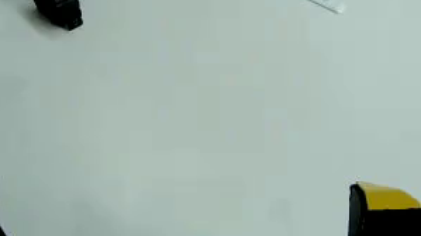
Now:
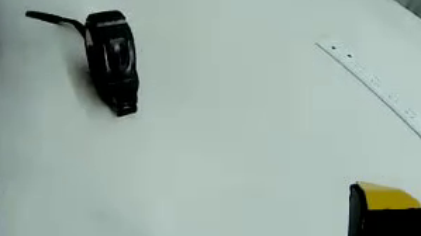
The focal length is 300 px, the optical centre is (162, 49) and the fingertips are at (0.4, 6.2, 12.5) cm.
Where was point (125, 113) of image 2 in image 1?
[74, 27]
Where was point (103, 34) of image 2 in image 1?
out of view
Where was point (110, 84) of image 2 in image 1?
[58, 7]
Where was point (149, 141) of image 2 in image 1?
[98, 48]
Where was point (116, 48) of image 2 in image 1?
out of view
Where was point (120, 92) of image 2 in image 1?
[67, 11]
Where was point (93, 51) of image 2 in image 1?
out of view
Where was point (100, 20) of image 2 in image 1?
out of view
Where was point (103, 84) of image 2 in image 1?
[52, 10]
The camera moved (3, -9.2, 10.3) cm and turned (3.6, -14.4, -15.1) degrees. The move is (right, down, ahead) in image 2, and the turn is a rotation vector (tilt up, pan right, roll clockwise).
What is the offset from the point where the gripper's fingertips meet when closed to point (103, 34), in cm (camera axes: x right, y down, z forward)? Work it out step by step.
Match in image 1: out of view, so can't triangulate
Depth ≈ 30.5 cm
Right of the camera = (x - centre x) * depth / focal length = (103 - 162) * 30.5 / 300 = -6.0 cm
Down from the camera = (y - centre y) * depth / focal length = (34 - 49) * 30.5 / 300 = -1.5 cm
Offset = (right, down, depth) - fingertips = (-6.0, -1.5, 30.5) - (0.4, 6.2, 12.5) = (-6.4, -7.7, 18.0) cm
Would closing now pinch that exact spot? no
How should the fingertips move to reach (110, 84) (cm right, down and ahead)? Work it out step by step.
Match in image 1: (58, 7)
Lens distortion: too large to triangulate
Depth ≈ 31.1 cm
Right of the camera ≈ -5.5 cm
Down from the camera ≈ 3.8 cm
Offset = (right, down, depth) - fingertips = (-5.5, 3.8, 31.1) - (0.4, 6.2, 12.5) = (-5.9, -2.4, 18.6) cm
Would closing now pinch that exact spot? no
